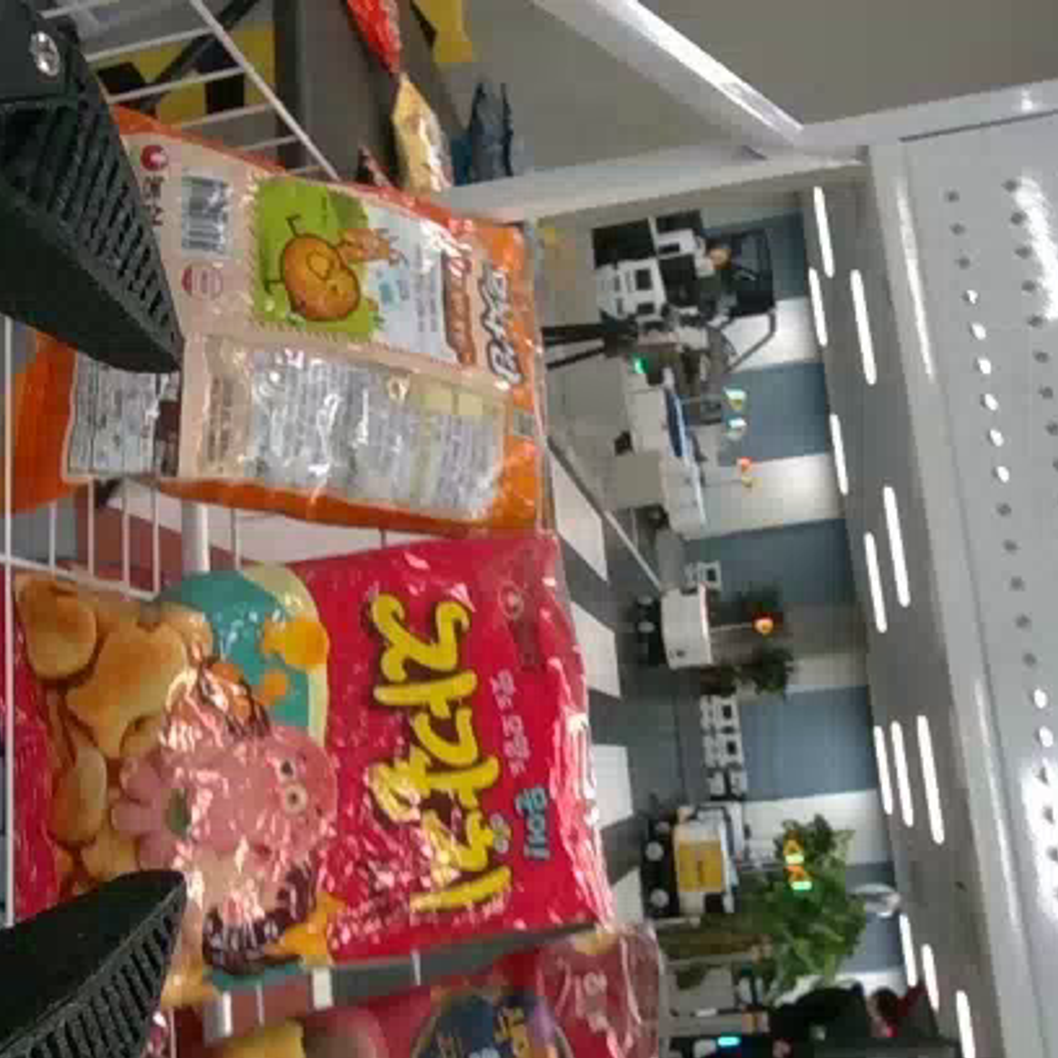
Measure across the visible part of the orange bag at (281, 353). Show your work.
Actual size ≈ 13.4 cm
Edges: (274, 509), (291, 178)
Size in pixels = √((291 - 274)² + (509 - 178)²) = 331 px
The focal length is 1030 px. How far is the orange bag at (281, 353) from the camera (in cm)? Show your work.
Distance from the camera = focal length × actual size / size in pixels = 1030 × 13.4 / 331 = 41.7 cm
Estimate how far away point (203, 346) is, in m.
0.384
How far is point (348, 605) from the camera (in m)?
0.412
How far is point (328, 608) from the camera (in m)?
0.408
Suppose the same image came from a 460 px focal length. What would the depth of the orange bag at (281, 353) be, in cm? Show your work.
Distance from the camera = focal length × actual size / size in pixels = 460 × 13.4 / 331 = 18.6 cm
